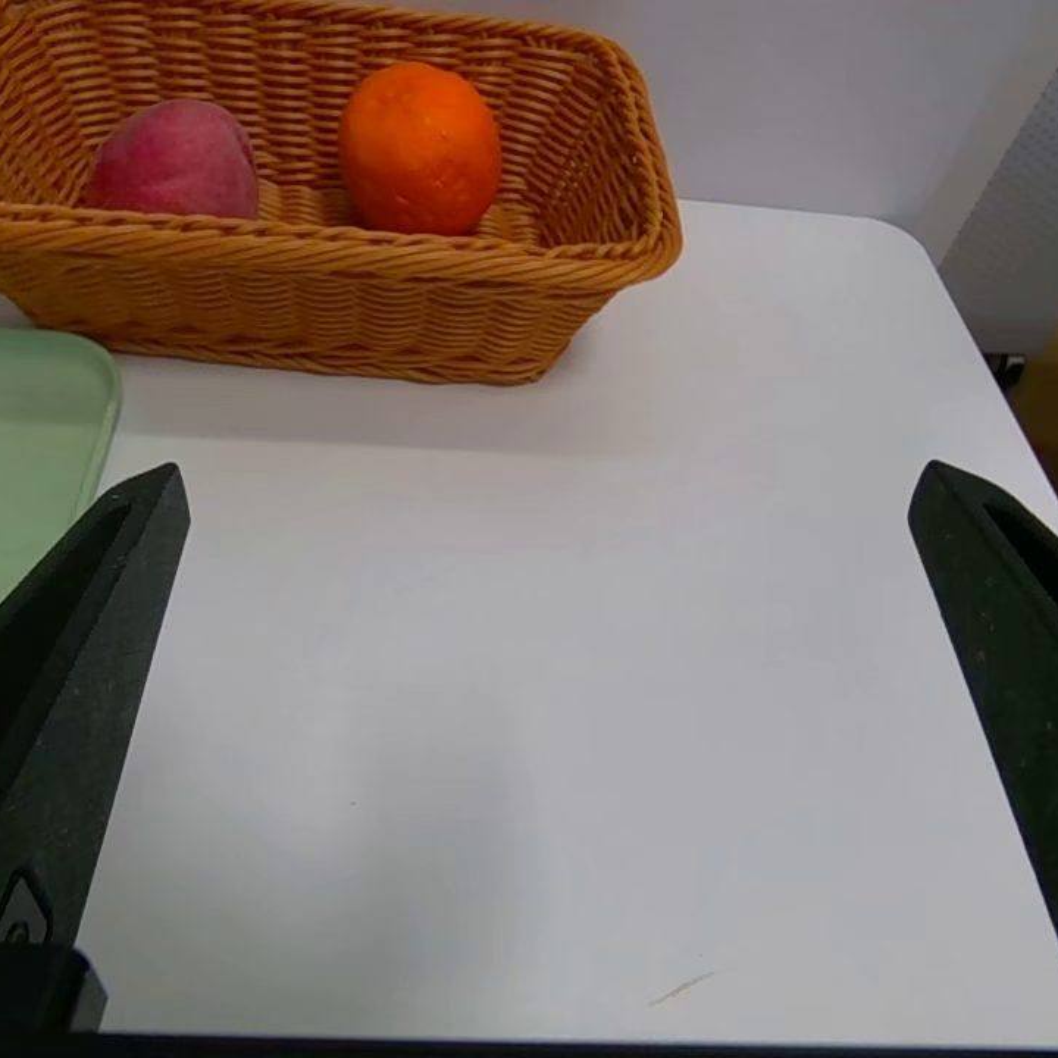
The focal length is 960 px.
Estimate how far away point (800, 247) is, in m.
0.520
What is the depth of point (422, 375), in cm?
41.2
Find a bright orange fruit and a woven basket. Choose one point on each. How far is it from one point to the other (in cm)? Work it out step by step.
Bright orange fruit: pixel (419, 137), depth ≈ 39.9 cm
Woven basket: pixel (296, 291), depth ≈ 36.0 cm
Difference across the image ≈ 8.7 cm
Depth difference = 39.9 − 36.0 = 3.9 cm
Distance = √(difference across the image² + depth difference²) = √(8.7² + 3.9²) = 9.5 cm
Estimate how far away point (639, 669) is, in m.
0.336
